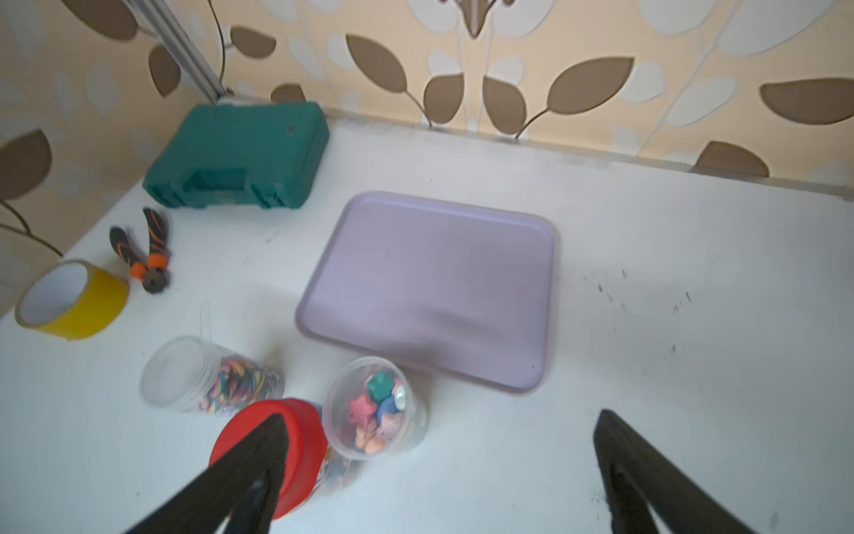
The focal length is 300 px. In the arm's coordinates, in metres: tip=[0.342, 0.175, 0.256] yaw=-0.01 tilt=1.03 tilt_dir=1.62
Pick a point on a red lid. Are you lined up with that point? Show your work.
Red lid: at (304, 430)
Going straight down, the gripper lands at: (458, 455)
Offset right in the picture ~ -0.108 m
Offset up in the picture ~ 0.011 m
Picture right, in the arm's axes = (cos(yaw), sin(yaw)) = (cos(-0.01), sin(-0.01)) = (1.000, -0.010)
Picture up, in the arm's axes = (-sin(yaw), cos(yaw)) = (0.010, 1.000)
Move = offset right * picture right + offset up * picture up = -0.108 * (1.000, -0.010) + 0.011 * (0.010, 1.000) = (-0.108, 0.012) m
Target = tip + move = (0.342, 0.175) + (-0.108, 0.012) = (0.234, 0.187) m
Length of the move = sqrt((-0.108)**2 + 0.012**2) = 0.109 m
Lined up (within 0.02 m)? 0.109 >= 0.02, so no
